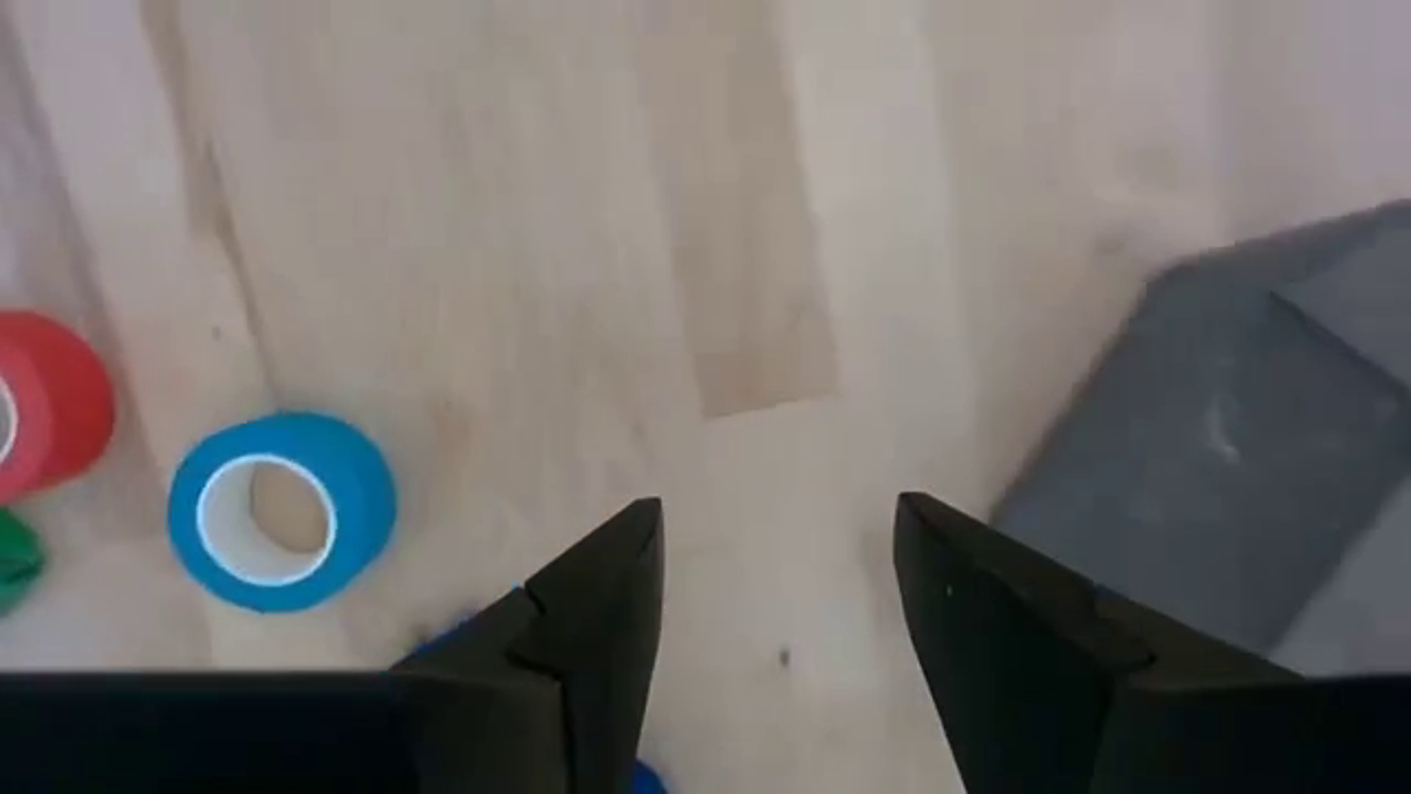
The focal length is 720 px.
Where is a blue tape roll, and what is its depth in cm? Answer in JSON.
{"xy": [267, 576], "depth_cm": 22.3}
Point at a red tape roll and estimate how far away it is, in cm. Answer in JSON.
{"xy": [56, 387], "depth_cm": 21.8}
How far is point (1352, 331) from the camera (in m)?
0.248
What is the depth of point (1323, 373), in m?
0.252
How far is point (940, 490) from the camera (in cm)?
25.3
